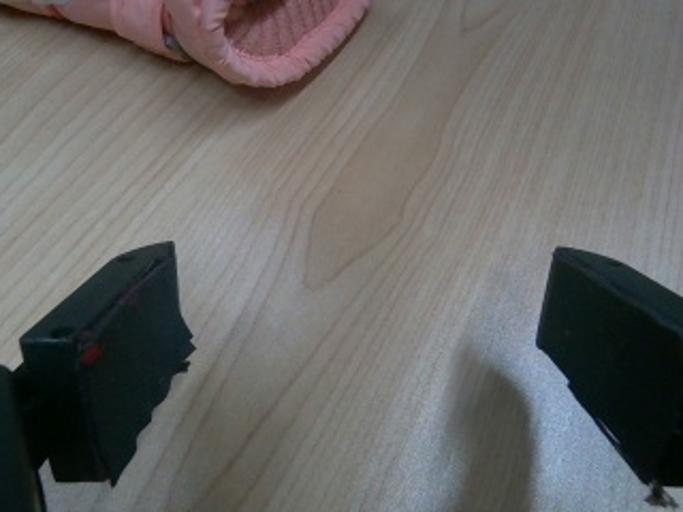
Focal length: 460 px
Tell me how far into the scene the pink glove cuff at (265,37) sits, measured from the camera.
6.1 in
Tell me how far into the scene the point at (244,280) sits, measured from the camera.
4.7 in
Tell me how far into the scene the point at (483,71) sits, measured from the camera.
6.7 in
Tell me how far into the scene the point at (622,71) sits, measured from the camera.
6.8 in
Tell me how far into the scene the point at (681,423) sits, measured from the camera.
2.6 in
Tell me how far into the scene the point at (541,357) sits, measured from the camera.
4.4 in
